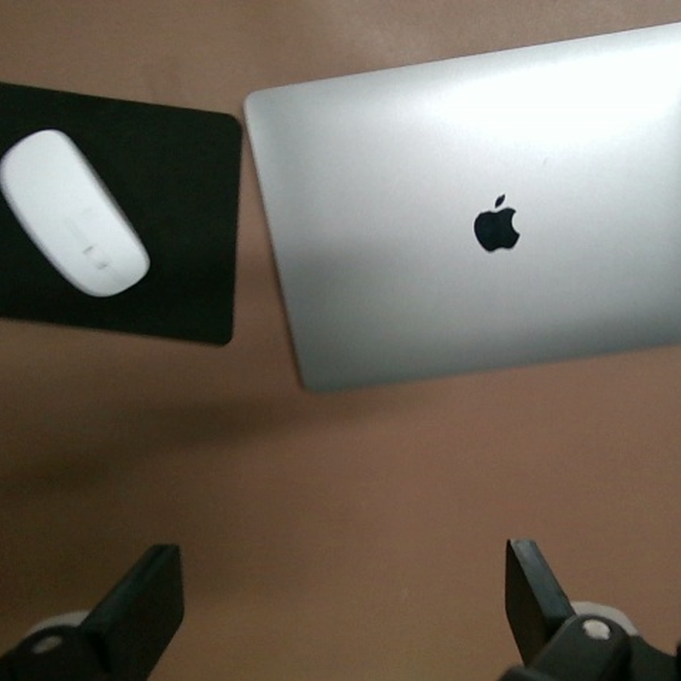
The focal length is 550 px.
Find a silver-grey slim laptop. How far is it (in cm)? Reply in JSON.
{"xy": [501, 209], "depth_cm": 37.0}
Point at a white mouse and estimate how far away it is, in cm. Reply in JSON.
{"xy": [57, 197], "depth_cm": 35.4}
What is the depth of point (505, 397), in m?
0.42
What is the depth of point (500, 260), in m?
0.38
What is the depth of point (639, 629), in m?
0.49
